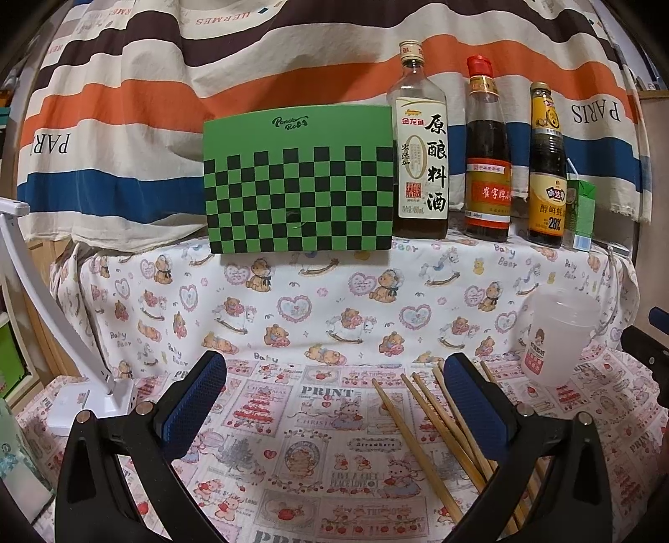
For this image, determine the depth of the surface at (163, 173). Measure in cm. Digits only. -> 24.8
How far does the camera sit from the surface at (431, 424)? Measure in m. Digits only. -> 0.196
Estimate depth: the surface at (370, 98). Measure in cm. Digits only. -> 29.8
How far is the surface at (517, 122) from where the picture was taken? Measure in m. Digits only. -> 0.237
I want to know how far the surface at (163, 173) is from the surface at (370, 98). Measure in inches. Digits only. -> 11.7
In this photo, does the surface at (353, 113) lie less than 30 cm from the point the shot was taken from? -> Yes.
